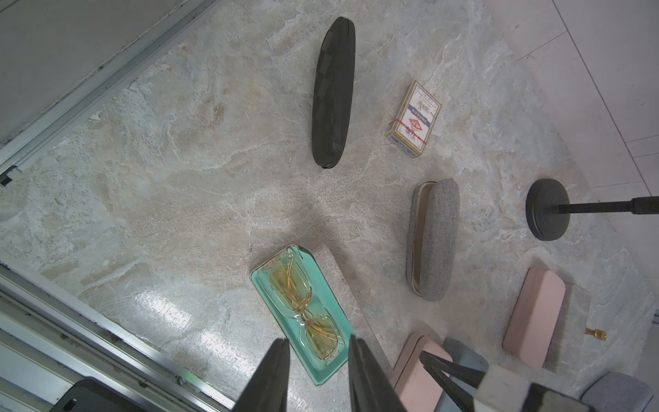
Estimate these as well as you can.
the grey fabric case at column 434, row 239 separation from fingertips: 26cm.
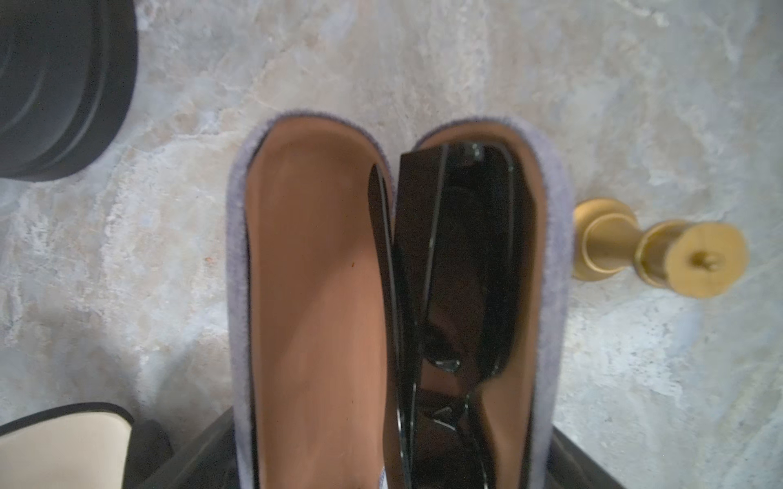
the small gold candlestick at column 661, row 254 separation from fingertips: 9cm.
